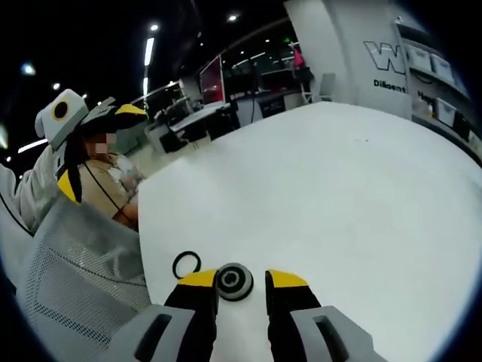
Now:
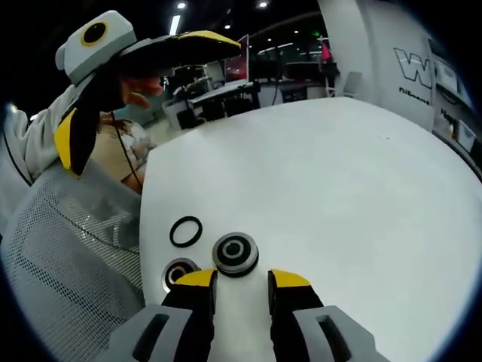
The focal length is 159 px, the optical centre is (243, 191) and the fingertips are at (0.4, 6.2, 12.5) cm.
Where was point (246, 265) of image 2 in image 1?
[242, 291]
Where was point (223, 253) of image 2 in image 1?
[222, 282]
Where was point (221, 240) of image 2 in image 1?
[219, 271]
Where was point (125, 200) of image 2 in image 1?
[123, 240]
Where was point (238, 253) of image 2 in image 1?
[235, 282]
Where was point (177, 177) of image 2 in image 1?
[169, 212]
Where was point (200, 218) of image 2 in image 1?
[197, 251]
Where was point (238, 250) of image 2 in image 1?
[234, 279]
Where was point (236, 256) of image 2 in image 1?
[233, 284]
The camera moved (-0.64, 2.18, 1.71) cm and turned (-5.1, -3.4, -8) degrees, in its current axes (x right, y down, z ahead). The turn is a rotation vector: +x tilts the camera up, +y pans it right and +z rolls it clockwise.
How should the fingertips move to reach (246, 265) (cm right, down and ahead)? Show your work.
In image 1: (242, 291)
Lens distortion: too large to triangulate
Depth ≈ 12.5 cm
Right of the camera ≈ 0.3 cm
Down from the camera ≈ 6.3 cm
Offset = (right, down, depth) - fingertips = (0.3, 6.3, 12.5) - (0.4, 6.2, 12.5) = (-0.1, 0.1, 0.0) cm
Is that point where the fingertips would close? yes
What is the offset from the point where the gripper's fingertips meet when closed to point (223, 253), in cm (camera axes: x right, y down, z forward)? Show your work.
In image 1: (222, 282)
Lens distortion: too large to triangulate
Depth ≈ 13.6 cm
Right of the camera ≈ -1.8 cm
Down from the camera ≈ 5.6 cm
Offset = (right, down, depth) - fingertips = (-1.8, 5.6, 13.6) - (0.4, 6.2, 12.5) = (-2.2, -0.6, 1.1) cm
Is that point where the fingertips would close? maybe
